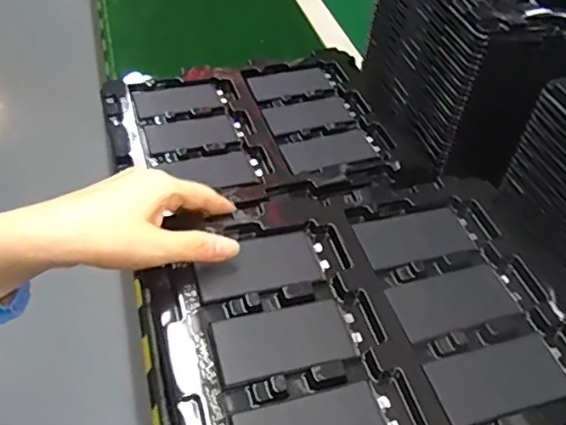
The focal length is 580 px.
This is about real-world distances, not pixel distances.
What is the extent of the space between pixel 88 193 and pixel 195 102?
0.253 metres

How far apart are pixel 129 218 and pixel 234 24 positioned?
2.281 feet

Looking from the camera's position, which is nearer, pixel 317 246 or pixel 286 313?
pixel 286 313

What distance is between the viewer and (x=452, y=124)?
55.9cm

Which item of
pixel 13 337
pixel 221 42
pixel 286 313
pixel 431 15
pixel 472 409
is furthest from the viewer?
pixel 221 42

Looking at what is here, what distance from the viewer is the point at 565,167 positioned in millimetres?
430

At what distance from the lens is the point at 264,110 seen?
0.587 meters

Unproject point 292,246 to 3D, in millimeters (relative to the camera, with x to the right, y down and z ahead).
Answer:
(7, 24, 412)

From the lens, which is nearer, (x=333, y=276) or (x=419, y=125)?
(x=333, y=276)

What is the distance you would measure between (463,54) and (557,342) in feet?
0.873

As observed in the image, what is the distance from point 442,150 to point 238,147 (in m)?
0.202

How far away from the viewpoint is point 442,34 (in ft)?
1.770

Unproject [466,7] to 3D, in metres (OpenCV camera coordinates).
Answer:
(0.161, -0.180, 0.511)

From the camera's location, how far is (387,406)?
1.118ft

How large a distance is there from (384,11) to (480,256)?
0.346 meters

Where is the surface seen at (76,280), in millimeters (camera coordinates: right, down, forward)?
(-282, 93, 795)

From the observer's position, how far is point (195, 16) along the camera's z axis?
961 millimetres

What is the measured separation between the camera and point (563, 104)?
425 millimetres

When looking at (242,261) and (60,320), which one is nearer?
(242,261)

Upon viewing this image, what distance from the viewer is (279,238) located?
413 mm

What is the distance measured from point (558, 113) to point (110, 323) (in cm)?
63.3

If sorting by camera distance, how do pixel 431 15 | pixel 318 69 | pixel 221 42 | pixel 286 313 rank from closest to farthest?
pixel 286 313, pixel 431 15, pixel 318 69, pixel 221 42

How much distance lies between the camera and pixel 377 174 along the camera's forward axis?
52.5 centimetres
